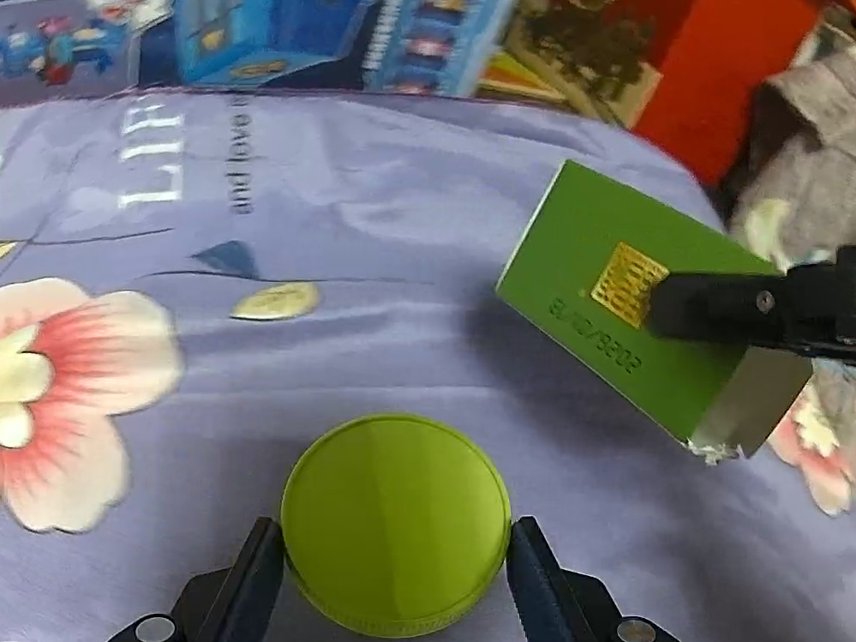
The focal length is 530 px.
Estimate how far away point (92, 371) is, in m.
0.199
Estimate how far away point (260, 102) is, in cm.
29.3
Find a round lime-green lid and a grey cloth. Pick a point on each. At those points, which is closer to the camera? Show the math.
Round lime-green lid: pixel (395, 507), depth ≈ 12.2 cm
Grey cloth: pixel (399, 206), depth ≈ 31.6 cm
Compare the depths: 12.2 < 31.6
Answer: round lime-green lid
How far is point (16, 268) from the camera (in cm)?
22.6
